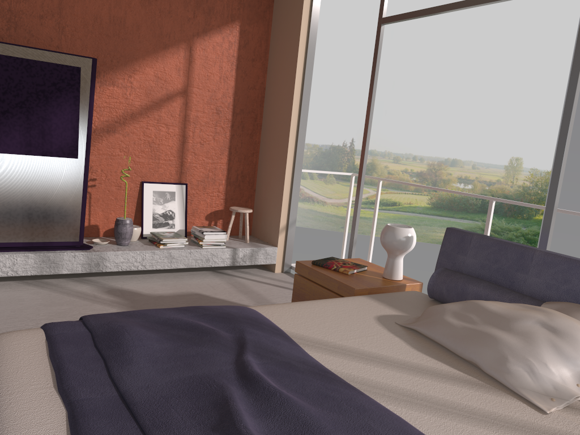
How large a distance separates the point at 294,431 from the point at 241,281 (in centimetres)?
348

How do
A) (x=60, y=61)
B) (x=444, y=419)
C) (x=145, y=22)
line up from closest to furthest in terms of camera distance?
(x=444, y=419)
(x=60, y=61)
(x=145, y=22)

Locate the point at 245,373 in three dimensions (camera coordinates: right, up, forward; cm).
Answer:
(-14, -49, 158)

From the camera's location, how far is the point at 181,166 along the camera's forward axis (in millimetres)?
5053

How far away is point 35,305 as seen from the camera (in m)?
3.60

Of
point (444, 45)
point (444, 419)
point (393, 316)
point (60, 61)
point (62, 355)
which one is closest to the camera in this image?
point (444, 419)

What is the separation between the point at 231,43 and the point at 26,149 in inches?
88.9

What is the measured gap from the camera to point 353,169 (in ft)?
71.2

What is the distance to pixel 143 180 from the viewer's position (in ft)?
16.0

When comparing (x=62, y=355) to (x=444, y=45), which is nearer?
(x=62, y=355)

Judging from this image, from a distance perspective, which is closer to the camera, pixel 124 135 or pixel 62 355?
pixel 62 355

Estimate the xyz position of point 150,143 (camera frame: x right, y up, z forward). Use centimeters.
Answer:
(-134, 71, 485)

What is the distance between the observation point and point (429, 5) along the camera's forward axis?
20427 mm

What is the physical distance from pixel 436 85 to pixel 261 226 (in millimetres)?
17532

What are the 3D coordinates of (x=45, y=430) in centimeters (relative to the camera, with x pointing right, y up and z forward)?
(-62, -54, 127)

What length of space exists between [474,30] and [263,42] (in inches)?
704

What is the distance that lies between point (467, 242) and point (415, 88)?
19.4 metres

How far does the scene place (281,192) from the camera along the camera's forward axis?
5.10 meters

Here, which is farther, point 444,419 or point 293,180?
point 293,180

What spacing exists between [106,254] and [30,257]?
0.57m

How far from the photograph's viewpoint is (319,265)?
329 cm

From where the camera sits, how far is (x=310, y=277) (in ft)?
10.6

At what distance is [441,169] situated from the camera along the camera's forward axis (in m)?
21.2
